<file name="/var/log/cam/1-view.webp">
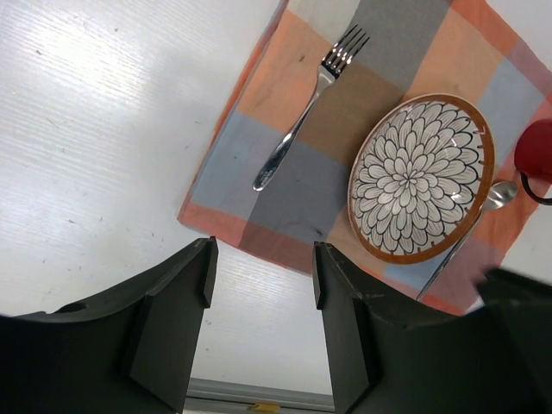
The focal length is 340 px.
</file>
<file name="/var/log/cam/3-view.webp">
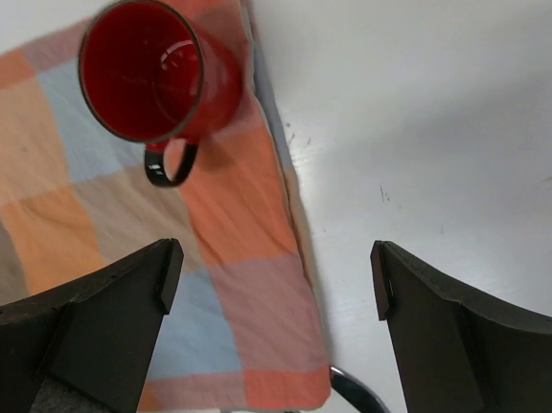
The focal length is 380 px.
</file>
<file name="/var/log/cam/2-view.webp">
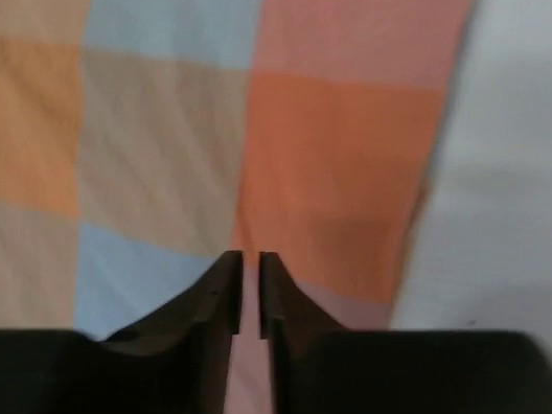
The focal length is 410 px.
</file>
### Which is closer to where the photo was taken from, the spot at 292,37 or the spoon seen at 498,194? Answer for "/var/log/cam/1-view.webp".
spot at 292,37

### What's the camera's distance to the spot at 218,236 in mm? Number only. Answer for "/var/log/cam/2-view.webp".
236

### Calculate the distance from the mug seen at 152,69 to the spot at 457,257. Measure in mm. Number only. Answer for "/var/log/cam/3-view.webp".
290

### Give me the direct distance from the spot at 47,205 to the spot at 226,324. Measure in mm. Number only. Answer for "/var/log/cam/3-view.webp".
205

